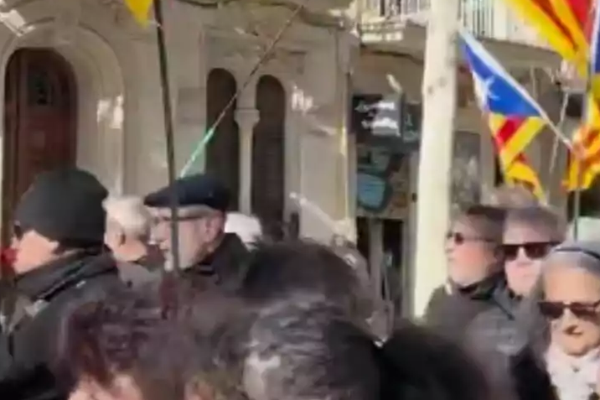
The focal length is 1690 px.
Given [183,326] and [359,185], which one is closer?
[183,326]

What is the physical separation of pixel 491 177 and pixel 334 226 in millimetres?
4464

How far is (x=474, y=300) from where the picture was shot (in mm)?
6070

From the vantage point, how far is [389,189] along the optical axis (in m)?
21.5

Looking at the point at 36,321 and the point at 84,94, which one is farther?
the point at 84,94

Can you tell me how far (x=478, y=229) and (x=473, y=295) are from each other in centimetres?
32

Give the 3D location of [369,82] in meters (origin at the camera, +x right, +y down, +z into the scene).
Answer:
(0.87, -1.48, 21.38)

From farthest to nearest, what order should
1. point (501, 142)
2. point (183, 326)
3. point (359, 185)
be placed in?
point (359, 185) > point (501, 142) > point (183, 326)

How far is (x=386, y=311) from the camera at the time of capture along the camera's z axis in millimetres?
3087

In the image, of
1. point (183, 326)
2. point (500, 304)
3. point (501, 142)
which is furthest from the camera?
point (501, 142)

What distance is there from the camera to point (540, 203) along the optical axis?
705cm

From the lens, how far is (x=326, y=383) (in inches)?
96.9

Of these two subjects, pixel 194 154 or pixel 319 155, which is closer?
pixel 194 154

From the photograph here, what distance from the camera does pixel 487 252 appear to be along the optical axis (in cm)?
624

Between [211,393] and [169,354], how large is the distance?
21 centimetres

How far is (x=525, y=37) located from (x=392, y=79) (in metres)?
3.04

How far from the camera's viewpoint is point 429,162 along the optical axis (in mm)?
13722

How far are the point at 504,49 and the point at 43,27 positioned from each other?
815 cm

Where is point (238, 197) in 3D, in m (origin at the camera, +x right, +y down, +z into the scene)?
(-0.70, -0.03, 19.12)

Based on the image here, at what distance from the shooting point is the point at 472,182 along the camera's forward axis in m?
23.5

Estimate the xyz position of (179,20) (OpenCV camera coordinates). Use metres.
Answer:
(-1.29, -1.93, 18.11)

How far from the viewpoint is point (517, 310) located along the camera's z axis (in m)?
5.76

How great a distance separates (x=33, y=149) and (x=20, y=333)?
499 inches
